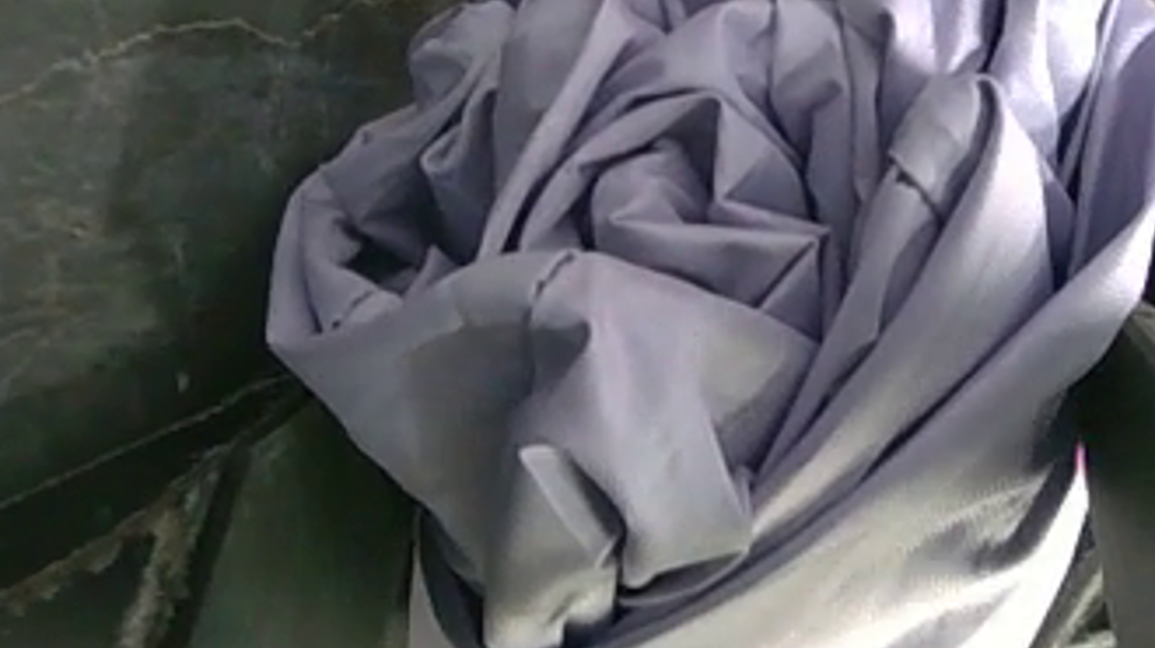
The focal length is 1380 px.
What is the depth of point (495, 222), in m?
0.105
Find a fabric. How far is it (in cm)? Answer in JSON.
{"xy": [733, 250], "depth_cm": 10.4}
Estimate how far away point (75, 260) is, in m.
0.103
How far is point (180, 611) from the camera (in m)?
0.088
